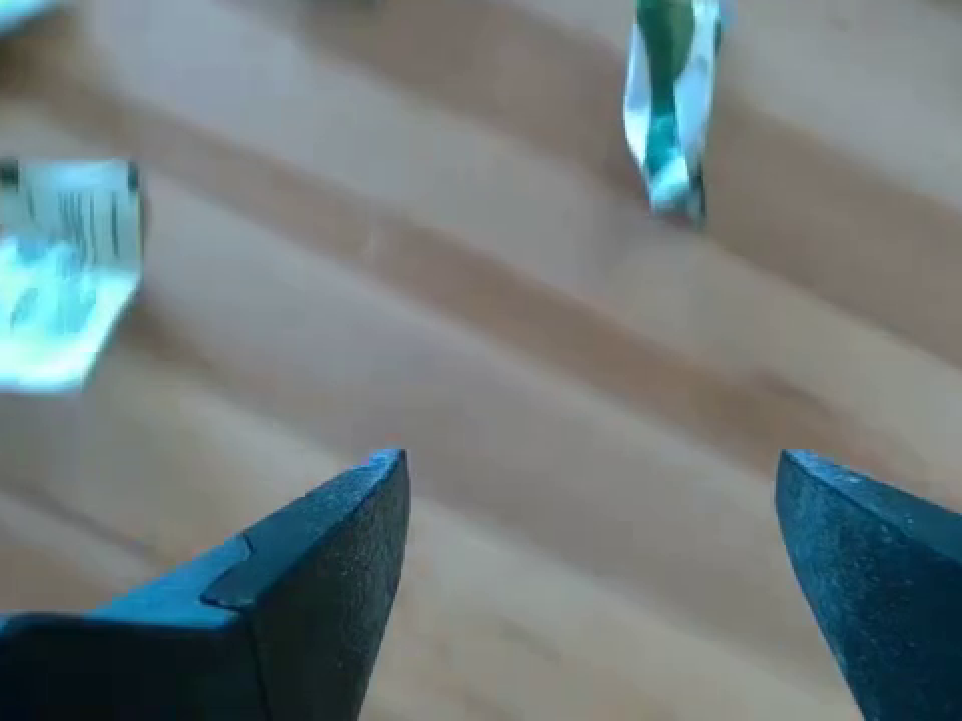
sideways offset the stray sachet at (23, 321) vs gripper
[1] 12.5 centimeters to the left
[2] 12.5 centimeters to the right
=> [1]
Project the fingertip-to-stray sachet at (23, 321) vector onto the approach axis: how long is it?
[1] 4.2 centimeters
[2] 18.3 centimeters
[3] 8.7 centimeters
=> [1]
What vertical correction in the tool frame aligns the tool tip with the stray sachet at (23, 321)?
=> 1.4 centimeters up.
